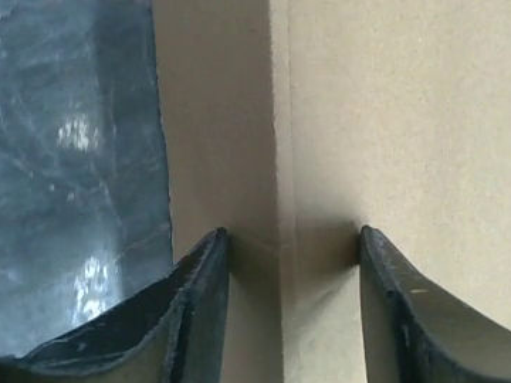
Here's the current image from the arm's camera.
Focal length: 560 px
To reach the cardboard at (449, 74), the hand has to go right.
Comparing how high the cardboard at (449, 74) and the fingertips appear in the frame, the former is higher.
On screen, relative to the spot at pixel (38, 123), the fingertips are lower.
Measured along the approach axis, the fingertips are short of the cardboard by 1.5 inches.
